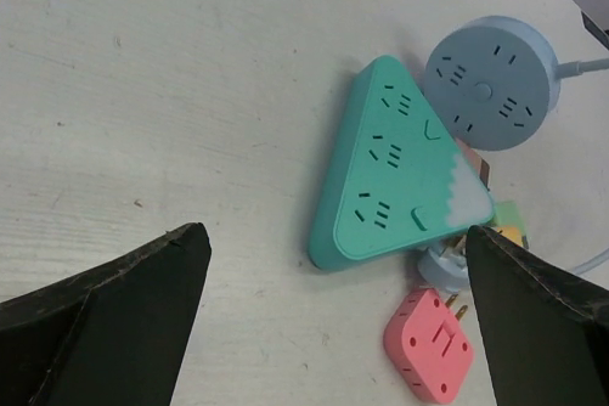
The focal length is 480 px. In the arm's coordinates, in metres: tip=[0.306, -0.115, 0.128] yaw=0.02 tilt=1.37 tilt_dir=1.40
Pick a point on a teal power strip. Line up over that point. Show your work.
Teal power strip: pixel (402, 190)
Going straight down, the gripper lands at: (179, 287)
Error right in the image ≈ 0.112 m
Error up in the image ≈ 0.070 m
Image right, in the arm's axes = (cos(yaw), sin(yaw)) = (cos(0.02), sin(0.02)) = (1.000, 0.020)
Image up, in the arm's axes = (-sin(yaw), cos(yaw)) = (-0.020, 1.000)
Move = error right × image right + error up × image up = 0.112 × (1.000, 0.020) + 0.070 × (-0.020, 1.000) = (0.111, 0.072) m
Target = tip + move = (0.306, -0.115) + (0.111, 0.072) = (0.417, -0.043) m
Distance to move = √(0.111² + 0.072²) = 0.132 m
Lined up before the move (within 0.02 m)? 0.132 ≥ 0.02, so no
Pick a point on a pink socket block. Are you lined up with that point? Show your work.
Pink socket block: pixel (424, 339)
Going straight down, the gripper lands at: (179, 287)
Error right in the image ≈ 0.157 m
Error up in the image ≈ -0.013 m
Image right, in the arm's axes = (cos(yaw), sin(yaw)) = (cos(0.02), sin(0.02)) = (1.000, 0.020)
Image up, in the arm's axes = (-sin(yaw), cos(yaw)) = (-0.020, 1.000)
Move = error right × image right + error up × image up = 0.157 × (1.000, 0.020) + (-0.013) × (-0.020, 1.000) = (0.157, -0.010) m
Target = tip + move = (0.306, -0.115) + (0.157, -0.010) = (0.463, -0.125) m
Distance to move = √(0.157² + (-0.010)²) = 0.157 m
Lined up (within 0.02 m)? 0.157 ≥ 0.02, so no
